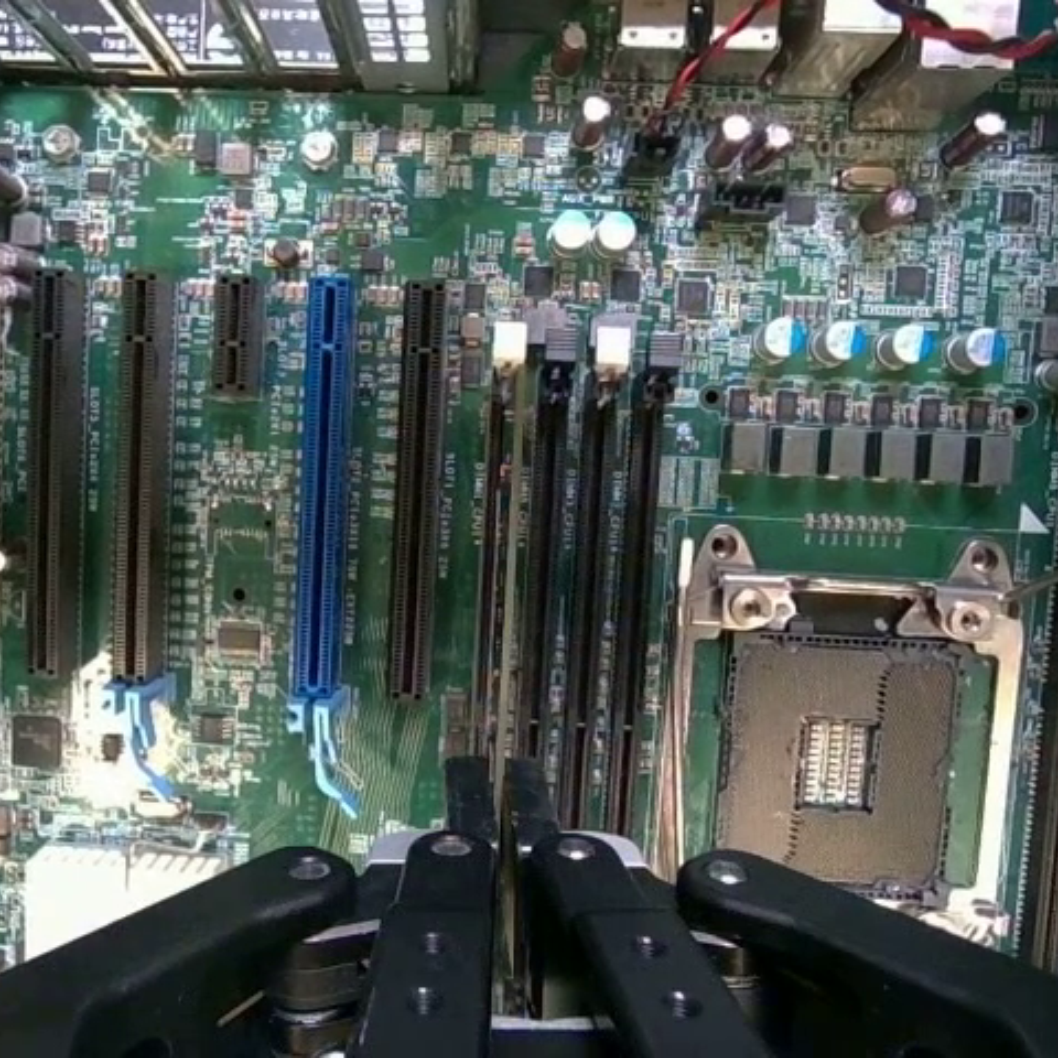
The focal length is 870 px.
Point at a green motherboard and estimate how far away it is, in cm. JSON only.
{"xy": [239, 554], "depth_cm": 19.5}
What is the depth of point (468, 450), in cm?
19.0
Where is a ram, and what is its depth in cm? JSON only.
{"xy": [497, 574], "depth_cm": 19.1}
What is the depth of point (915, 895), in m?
0.191
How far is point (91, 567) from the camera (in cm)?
19.6
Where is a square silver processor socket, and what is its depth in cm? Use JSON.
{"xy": [845, 752], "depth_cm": 19.0}
